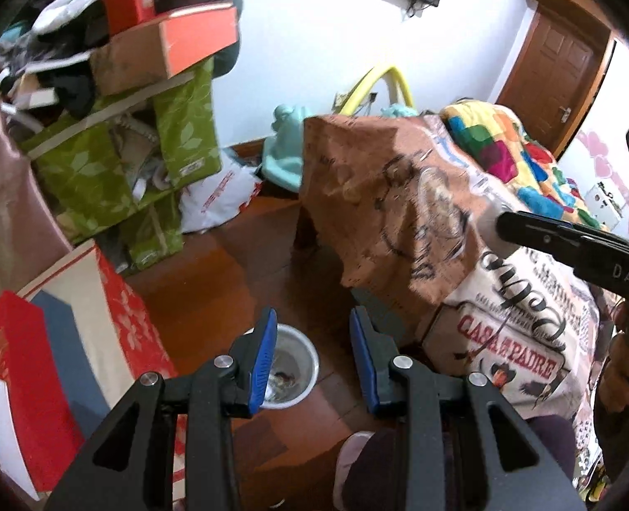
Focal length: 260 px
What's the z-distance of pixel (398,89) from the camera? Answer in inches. around 50.2 in
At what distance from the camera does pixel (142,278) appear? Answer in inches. around 27.7 in
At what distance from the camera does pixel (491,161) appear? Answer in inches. around 26.1 in
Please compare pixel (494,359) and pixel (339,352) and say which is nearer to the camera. pixel (494,359)
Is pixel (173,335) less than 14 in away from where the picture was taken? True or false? false
